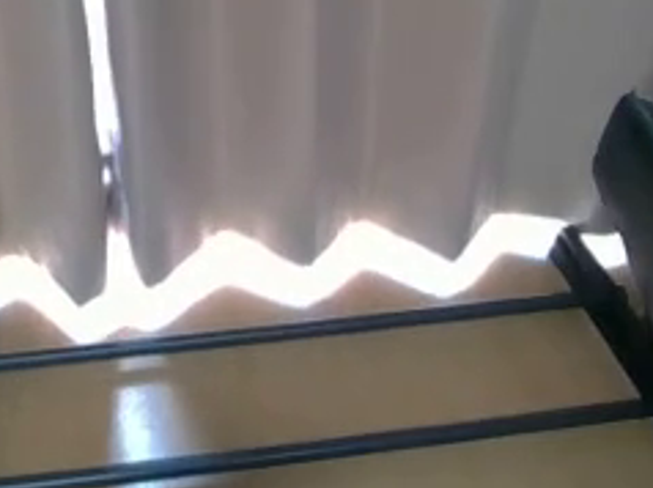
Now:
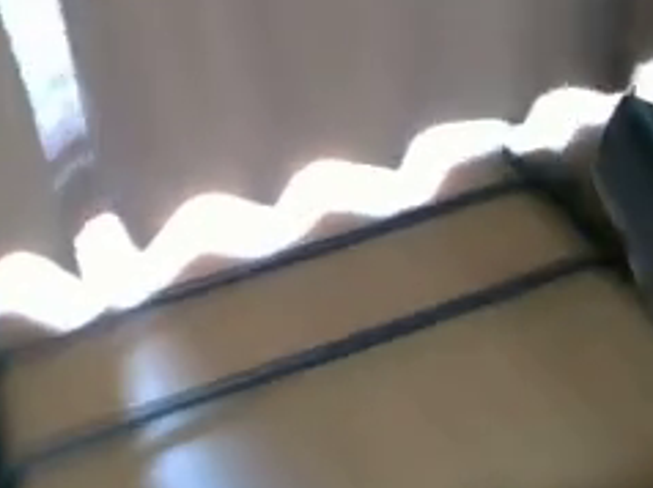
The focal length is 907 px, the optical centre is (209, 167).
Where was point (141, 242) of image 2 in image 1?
[152, 277]
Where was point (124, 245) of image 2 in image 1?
[132, 276]
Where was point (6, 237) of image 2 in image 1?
[18, 235]
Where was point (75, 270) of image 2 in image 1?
[82, 285]
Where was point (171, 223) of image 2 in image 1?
[190, 260]
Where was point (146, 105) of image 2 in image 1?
[198, 134]
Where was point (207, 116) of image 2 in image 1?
[260, 158]
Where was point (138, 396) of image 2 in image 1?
[125, 444]
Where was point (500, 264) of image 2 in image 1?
[544, 385]
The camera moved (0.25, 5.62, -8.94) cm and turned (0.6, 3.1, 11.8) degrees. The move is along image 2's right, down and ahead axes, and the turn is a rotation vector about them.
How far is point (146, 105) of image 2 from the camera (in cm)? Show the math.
Match in image 1: (198, 134)
Lens distortion: small
Corrected for the turn = (198, 134) rotated by (-0.6, -3.1, -11.8) degrees = (144, 151)
Disparity in y = 151 − 105 = 46 px
Pixels from centre = 151 − 167 = -16 px
Depth = (focal length × move down − pixels from centre × move ahead) ÷ disparity = (907 × 5.62 − (-16) × (-8.94)) ÷ 46 = (5097.34 − 143.04) ÷ 46 = 4954.3 ÷ 46 = 107.7 cm
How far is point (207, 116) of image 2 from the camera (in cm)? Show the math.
Match in image 1: (260, 158)
Lens distortion: small
Corrected for the turn = (260, 158) rotated by (-0.6, -3.1, -11.8) degrees = (209, 162)
Disparity in y = 162 − 116 = 46 px
Pixels from centre = 162 − 167 = -5 px
Depth = (focal length × move down − pixels from centre × move ahead) ÷ disparity = (907 × 5.62 − (-5) × (-8.94)) ÷ 46 = (5097.34 − 44.7) ÷ 46 = 5052.64 ÷ 46 = 109.8 cm
